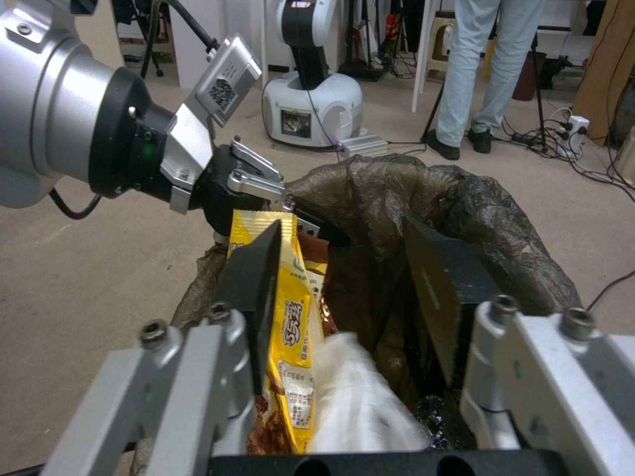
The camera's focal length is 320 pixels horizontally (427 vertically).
**Depth estimate for point <628, 324>, please. Tell me briefly.**
Depth: 0.86 m.

**What's the length of the vector from point <596, 128> to point <560, 31>? Tell me briefly.**
Close to 0.99 m.

**What's the range from the camera to point <560, 31>? Tell me briefly.**
Roughly 2.39 m.

**How much distance separates the camera from point <329, 153>? Tell me briefly.**
Approximately 1.59 m.

**Depth reading at point <474, 136>? Tell me briefly.**
Its depth is about 1.69 m.

**Point <614, 32> from point <375, 106>, distance? Tell me briefly.**
Around 1.28 m, point to point.

**What distance is point <596, 128> from the camera at? Tell me briefly.**
1.76 m or so.

